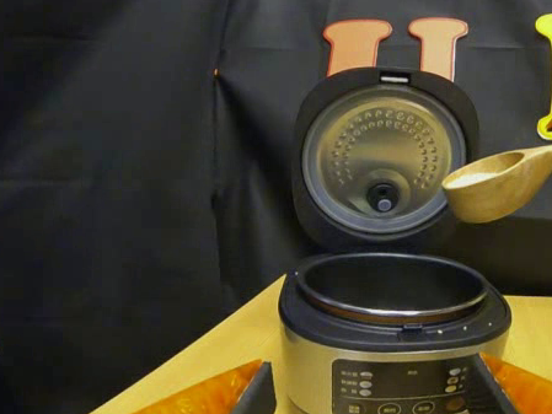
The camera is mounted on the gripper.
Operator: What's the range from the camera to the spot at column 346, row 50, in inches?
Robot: 30 inches
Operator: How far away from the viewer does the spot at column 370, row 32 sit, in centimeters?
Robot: 73 centimeters
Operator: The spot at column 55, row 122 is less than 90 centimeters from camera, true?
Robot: yes
